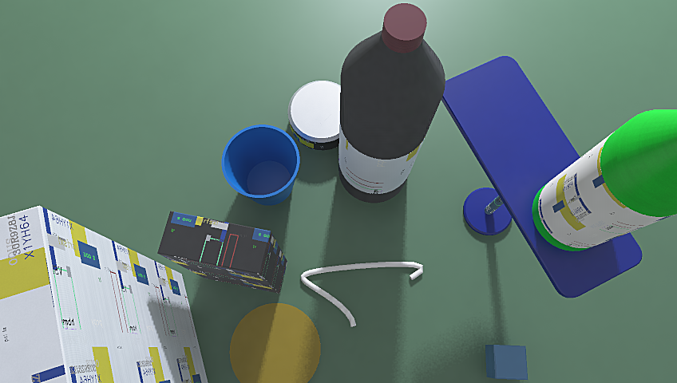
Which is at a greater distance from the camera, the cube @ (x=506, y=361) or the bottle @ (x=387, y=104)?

The cube

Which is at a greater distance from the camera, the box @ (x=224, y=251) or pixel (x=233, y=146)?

Pixel (x=233, y=146)

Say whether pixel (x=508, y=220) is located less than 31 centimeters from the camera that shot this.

No

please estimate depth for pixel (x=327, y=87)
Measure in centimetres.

64.8 centimeters

